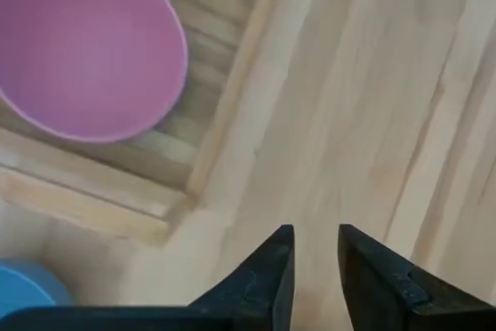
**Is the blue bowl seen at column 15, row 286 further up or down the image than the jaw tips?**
down

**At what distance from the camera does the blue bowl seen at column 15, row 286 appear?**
31.6 cm

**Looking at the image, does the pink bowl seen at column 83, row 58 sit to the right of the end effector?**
nope

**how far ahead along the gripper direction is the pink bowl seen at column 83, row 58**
21.1 cm

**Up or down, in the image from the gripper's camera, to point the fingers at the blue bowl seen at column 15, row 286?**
down

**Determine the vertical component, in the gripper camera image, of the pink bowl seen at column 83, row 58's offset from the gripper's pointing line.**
up by 6.1 cm

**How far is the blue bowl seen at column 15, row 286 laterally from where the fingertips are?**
left by 28.6 cm

